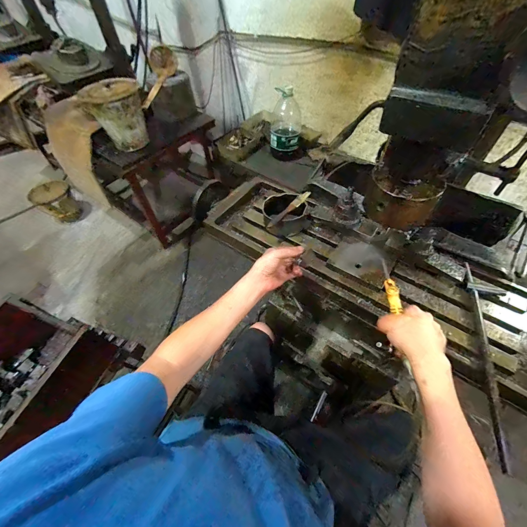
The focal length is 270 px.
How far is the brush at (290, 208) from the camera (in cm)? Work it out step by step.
Edges: (266, 227), (310, 191)
Actual size across the view ≈ 13.8 cm
Apparent size = √((310 − 266)² + (227 − 191)²) = 57 px
Distance from the camera = focal length × actual size / apparent size = 270 × 13.8 / 57 = 65.4 cm
